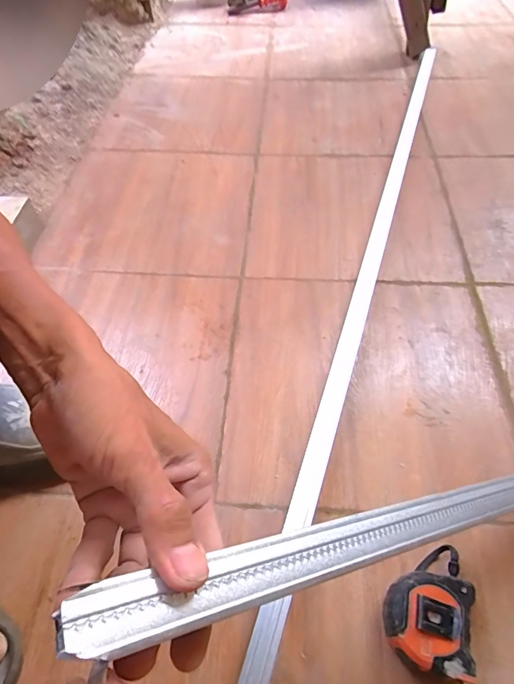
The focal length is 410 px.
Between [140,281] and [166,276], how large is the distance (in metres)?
0.045

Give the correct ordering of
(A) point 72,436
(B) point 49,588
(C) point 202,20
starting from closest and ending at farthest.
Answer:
(A) point 72,436, (B) point 49,588, (C) point 202,20

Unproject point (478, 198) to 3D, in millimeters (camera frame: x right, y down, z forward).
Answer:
(451, -289, 865)

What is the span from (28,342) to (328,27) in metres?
1.586

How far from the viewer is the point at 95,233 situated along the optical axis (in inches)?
31.68

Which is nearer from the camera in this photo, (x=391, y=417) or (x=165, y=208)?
(x=391, y=417)

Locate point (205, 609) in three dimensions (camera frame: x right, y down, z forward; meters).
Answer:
(-0.022, 0.115, 0.168)

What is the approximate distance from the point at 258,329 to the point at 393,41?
4.148ft

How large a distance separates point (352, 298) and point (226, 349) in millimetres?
227

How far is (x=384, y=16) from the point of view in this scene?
1480mm

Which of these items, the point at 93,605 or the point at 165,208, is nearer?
the point at 93,605

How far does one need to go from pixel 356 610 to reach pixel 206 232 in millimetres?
675

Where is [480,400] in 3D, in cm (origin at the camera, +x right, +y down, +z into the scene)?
(31.1, 8.3, 56.8)

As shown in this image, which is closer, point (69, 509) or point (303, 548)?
point (303, 548)

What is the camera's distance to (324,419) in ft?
1.823

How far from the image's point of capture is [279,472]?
1.691 ft

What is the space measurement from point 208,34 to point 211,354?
4.375 ft

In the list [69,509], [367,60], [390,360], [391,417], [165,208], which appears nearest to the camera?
[69,509]

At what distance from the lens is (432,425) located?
21.52 inches

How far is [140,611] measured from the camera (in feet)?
0.515

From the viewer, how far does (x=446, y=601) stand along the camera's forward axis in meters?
0.382

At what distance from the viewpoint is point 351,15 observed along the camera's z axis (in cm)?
147.0

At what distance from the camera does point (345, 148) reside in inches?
38.81
